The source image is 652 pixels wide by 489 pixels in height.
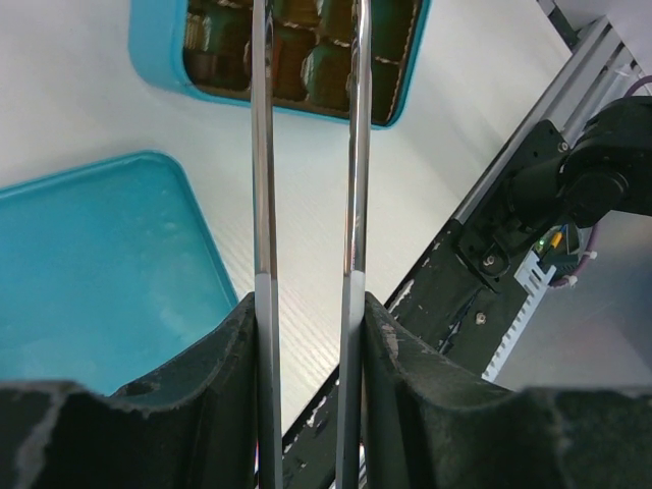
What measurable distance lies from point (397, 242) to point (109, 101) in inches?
9.75

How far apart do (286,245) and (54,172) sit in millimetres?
163

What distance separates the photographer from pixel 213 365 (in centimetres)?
8.5

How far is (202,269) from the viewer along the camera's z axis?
0.307 metres

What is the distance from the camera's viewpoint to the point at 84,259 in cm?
27.5

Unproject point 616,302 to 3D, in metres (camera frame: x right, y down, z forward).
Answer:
(0.328, 0.065, 0.499)

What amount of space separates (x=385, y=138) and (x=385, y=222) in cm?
7.7

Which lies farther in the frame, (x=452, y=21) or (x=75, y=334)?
(x=452, y=21)

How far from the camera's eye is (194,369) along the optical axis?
83 millimetres

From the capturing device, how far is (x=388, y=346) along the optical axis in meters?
0.096

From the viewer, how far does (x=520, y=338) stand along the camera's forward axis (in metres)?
0.430

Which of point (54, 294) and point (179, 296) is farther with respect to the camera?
point (179, 296)

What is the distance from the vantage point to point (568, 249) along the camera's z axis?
1.554 feet

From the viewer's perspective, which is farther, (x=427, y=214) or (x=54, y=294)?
(x=427, y=214)

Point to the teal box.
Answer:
(152,51)

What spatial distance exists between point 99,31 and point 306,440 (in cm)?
32.7

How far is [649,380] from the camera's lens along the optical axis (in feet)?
1.653

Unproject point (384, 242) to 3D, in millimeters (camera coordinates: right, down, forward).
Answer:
(50, -1, 378)
